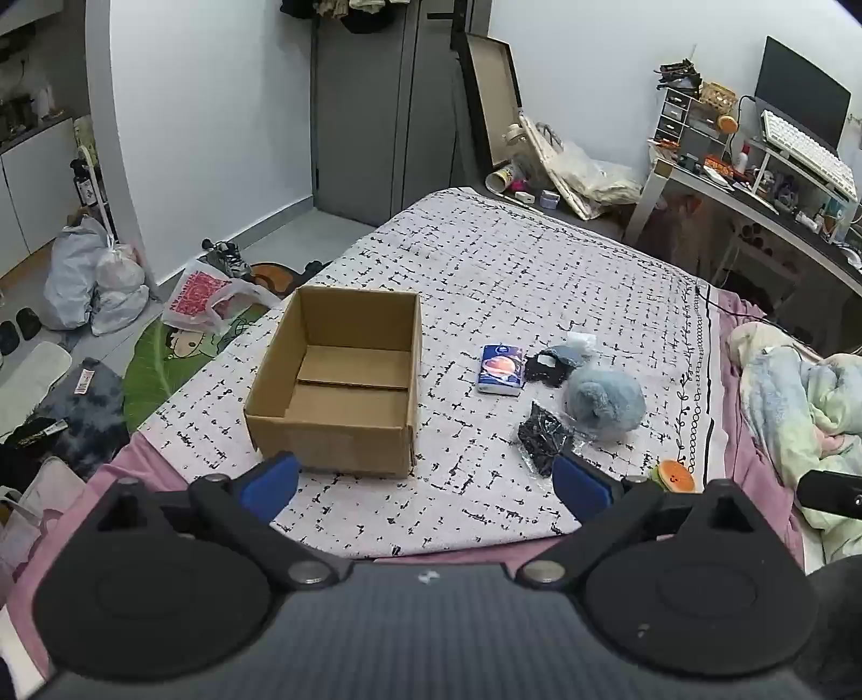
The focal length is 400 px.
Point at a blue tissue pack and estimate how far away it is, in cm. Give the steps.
Position in the image: (501, 370)
Opposite edges: (480, 366), (523, 371)
Span in the image = √((523 - 480)² + (371 - 366)²) = 43 px
Physical span ≈ 5.6 cm
Depth = focal length · physical span / span in the image = 400 · 5.6 / 43 = 52.1 cm
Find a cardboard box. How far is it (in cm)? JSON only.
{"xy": [333, 390], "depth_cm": 48.6}
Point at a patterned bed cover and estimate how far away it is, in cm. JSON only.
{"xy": [495, 271], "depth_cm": 71.2}
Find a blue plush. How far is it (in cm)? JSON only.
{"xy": [606, 402], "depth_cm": 40.1}
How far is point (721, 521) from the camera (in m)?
0.073
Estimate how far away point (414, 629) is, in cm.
4.7
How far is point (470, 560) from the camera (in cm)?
34.0
